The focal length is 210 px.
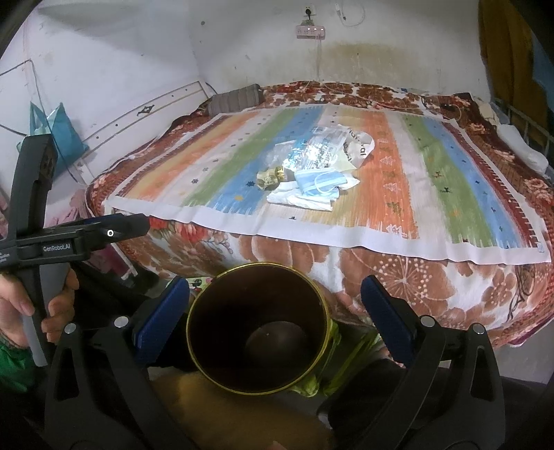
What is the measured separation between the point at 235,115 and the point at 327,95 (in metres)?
0.55

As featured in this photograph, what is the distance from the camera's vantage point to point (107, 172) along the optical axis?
2.600 ft

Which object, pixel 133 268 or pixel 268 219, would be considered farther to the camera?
pixel 133 268

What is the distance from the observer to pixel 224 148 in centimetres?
73.4

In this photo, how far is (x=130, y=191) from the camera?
2.061 feet

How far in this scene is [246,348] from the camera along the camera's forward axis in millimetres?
487

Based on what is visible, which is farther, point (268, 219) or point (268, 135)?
point (268, 135)

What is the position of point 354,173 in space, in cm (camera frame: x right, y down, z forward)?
(19.2, -11.0, 48.0)

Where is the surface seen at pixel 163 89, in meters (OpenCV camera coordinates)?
(-0.790, -0.923, 1.152)

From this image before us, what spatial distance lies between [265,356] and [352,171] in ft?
1.69

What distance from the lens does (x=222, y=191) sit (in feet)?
1.67

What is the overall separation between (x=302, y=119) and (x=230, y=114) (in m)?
0.55

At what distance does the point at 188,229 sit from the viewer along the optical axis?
1.500 ft

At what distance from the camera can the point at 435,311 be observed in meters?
0.26

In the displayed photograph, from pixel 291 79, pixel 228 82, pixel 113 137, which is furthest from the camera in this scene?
pixel 228 82

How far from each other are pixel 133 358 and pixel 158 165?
34.11 inches

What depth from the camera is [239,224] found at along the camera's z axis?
1.368ft

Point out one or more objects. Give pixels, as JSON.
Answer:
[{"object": "teal bag", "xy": [57, 128]}]
